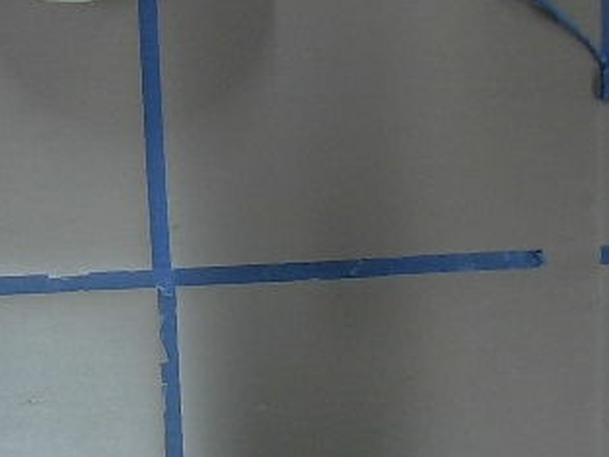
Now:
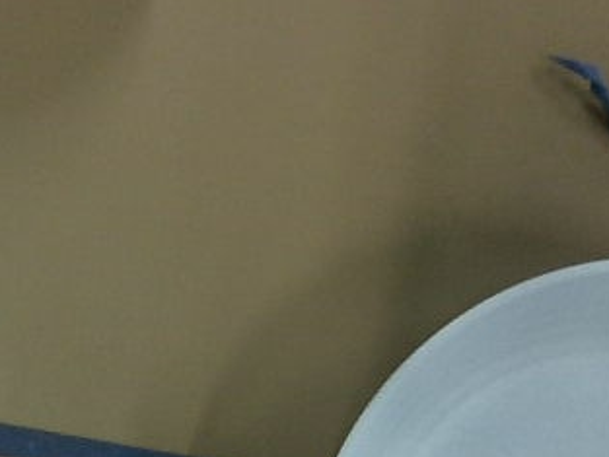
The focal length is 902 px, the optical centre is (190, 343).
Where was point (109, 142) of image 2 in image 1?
[270, 101]
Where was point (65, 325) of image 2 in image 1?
[269, 205]
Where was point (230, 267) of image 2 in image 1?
[349, 152]
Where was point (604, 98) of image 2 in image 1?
[540, 1]
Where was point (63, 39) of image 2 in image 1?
[233, 52]
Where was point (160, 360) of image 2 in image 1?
[323, 211]
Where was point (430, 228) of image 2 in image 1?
[456, 102]
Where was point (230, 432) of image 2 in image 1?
[369, 241]
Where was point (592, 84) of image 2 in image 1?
out of view
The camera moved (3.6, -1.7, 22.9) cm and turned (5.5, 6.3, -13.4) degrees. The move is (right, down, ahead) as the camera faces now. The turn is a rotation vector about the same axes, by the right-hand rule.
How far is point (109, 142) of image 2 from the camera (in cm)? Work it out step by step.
Match in image 1: (270, 101)
Lens distortion: small
Corrected for the turn = (270, 101) rotated by (-5.5, -6.3, 13.4) degrees = (213, 205)
Shift in x = 213 − 109 = 104 px
Pixels from centre = 213 − 190 = 23 px
Depth = (focal length × move right − pixels from centre × move ahead) ÷ shift = (902 × 3.6 − 23 × 22.9) ÷ 104 = (3247.2 − 526.7) ÷ 104 = 2720.5 ÷ 104 = 26.2 cm
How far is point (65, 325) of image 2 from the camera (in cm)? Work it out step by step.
Match in image 1: (269, 205)
Lens distortion: small
Corrected for the turn = (269, 205) rotated by (-5.5, -6.3, 13.4) degrees = (190, 303)
Shift in x = 190 − 65 = 125 px
Pixels from centre = 190 − 190 = 0 px
Depth = (focal length × move right − pixels from centre × move ahead) ÷ shift = (902 × 3.6 − 0 × 22.9) ÷ 125 = (3247.2 − 0) ÷ 125 = 3247.2 ÷ 125 = 26.0 cm
